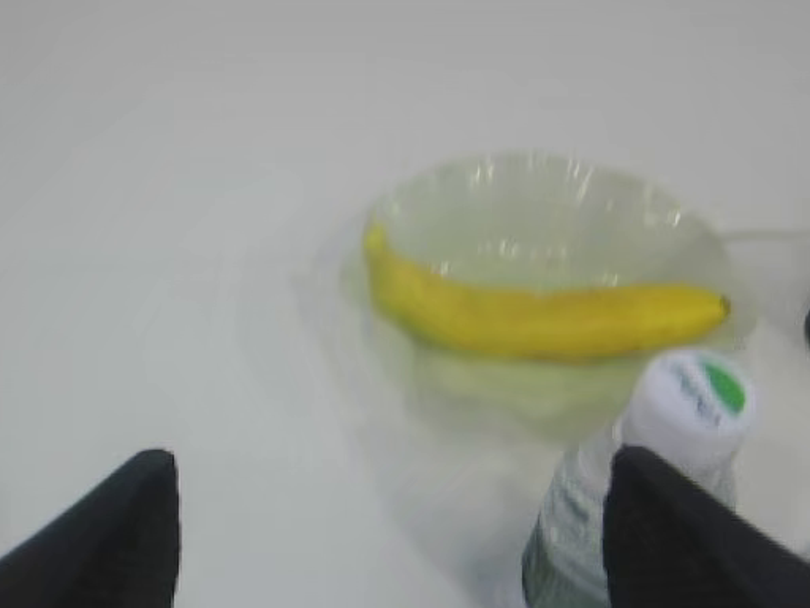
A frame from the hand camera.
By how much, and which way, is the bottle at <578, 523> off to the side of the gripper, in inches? Right 2.6 in.
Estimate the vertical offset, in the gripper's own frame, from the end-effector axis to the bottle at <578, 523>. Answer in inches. Down 3.6 in.
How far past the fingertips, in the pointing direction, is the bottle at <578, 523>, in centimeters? About 11.8 cm.
